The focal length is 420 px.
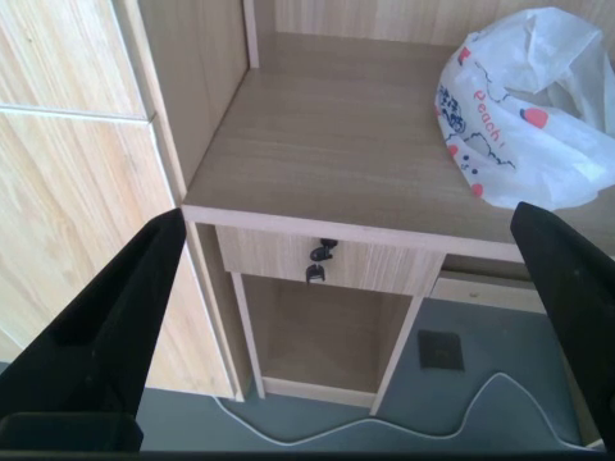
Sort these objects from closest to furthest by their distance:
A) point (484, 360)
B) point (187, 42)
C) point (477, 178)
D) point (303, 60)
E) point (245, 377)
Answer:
point (187, 42)
point (477, 178)
point (303, 60)
point (245, 377)
point (484, 360)

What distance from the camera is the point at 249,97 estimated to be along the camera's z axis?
640 millimetres

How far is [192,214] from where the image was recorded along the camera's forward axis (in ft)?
1.640

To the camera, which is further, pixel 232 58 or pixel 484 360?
pixel 484 360

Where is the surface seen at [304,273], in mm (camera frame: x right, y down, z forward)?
(-4, 60, 575)

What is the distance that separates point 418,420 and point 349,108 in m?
0.779

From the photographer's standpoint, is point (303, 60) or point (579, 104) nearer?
point (579, 104)

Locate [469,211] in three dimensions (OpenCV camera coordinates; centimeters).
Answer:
(19.0, -2.1, 49.4)

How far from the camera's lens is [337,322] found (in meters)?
1.032

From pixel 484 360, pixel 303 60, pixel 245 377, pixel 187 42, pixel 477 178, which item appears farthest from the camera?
pixel 484 360

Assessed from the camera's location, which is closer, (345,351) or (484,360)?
(345,351)

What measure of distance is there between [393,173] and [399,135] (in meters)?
0.082

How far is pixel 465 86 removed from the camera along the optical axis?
519mm

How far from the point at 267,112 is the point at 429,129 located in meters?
0.234

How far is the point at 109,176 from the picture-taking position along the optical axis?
47.7cm

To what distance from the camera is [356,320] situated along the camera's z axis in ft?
3.396

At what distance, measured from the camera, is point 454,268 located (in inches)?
21.78

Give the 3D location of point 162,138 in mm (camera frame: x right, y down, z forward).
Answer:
(-152, -95, 440)

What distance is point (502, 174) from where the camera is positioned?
1.595 ft

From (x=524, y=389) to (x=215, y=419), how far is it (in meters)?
0.778

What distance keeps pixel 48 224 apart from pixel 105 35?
31.7 centimetres

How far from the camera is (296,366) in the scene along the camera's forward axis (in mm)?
963

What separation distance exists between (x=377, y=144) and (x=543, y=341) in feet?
2.946
